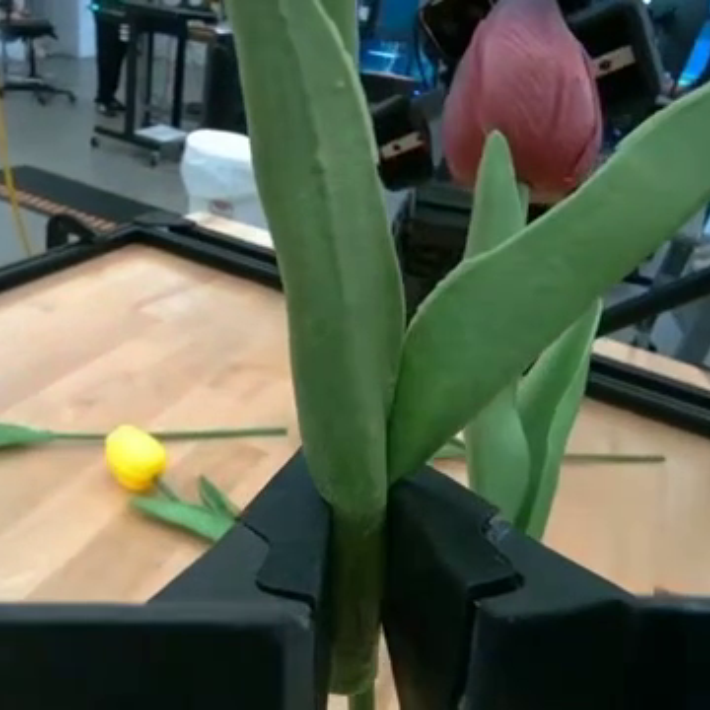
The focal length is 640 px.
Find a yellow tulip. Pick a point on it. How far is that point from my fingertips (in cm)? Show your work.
Where the fingertips would meet: pixel (340, 473), depth ≈ 11.0 cm
Yellow tulip: pixel (133, 450), depth ≈ 42.9 cm
Ahead = object depth − fingertip depth = 42.9 − 11.0 = 31.9 cm
Right of the fingertips ≈ -11.0 cm
Down from the fingertips ≈ 4.1 cm
Straight-line distance = √(ahead² + right² + down²) = √(31.9² + (-11.0)² + 4.1²) = 34.0 cm
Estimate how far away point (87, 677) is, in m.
0.036
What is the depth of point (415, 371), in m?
0.087
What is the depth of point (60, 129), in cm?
513.2
